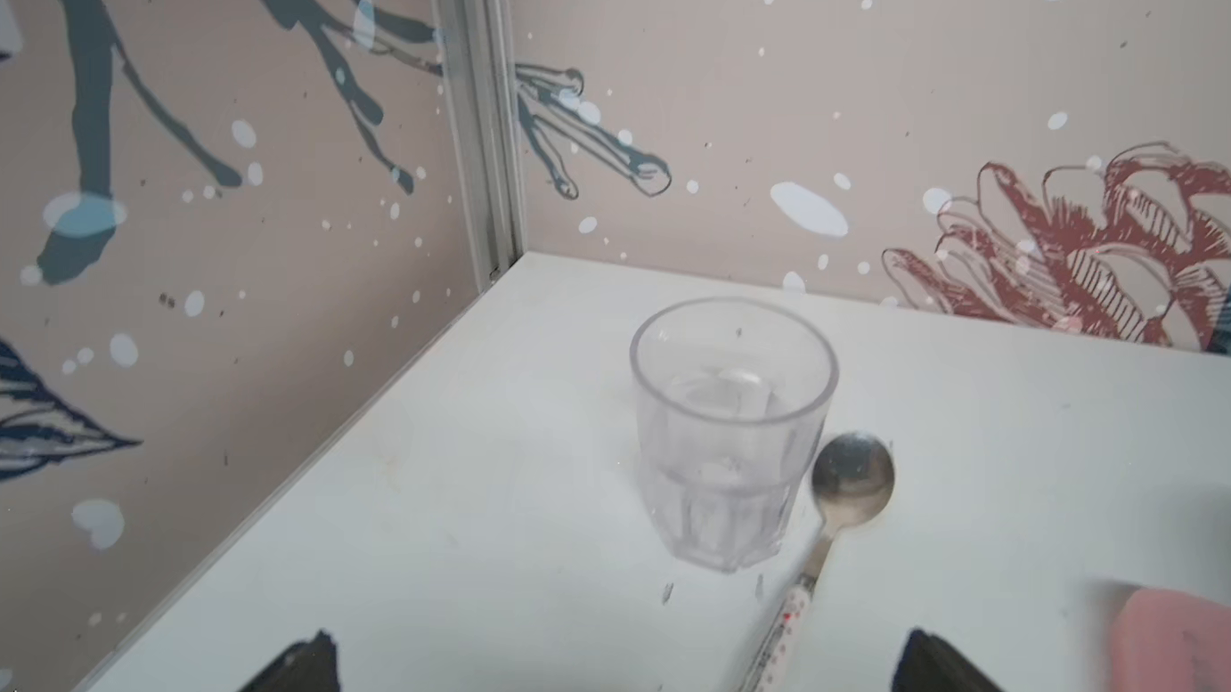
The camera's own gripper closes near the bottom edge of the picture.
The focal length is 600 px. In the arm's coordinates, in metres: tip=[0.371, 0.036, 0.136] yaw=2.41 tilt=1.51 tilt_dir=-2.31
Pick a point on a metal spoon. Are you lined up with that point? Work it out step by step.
Metal spoon: at (848, 490)
Going straight down, the gripper lands: below the picture
Error right in the picture ≈ 0.107 m
Error up in the picture ≈ 0.150 m
Picture right, in the arm's axes = (cos(yaw), sin(yaw)) = (cos(2.41), sin(2.41)) = (-0.744, 0.668)
Picture up, in the arm's axes = (-sin(yaw), cos(yaw)) = (-0.668, -0.744)
Move = error right × picture right + error up × picture up = 0.107 × (-0.744, 0.668) + 0.150 × (-0.668, -0.744) = (-0.180, -0.040) m
Target = tip + move = (0.371, 0.036) + (-0.180, -0.040) = (0.191, -0.004) m
Distance to move = √((-0.180)² + (-0.040)²) = 0.184 m
Lined up (within 0.02 m)? 0.184 ≥ 0.02, so no
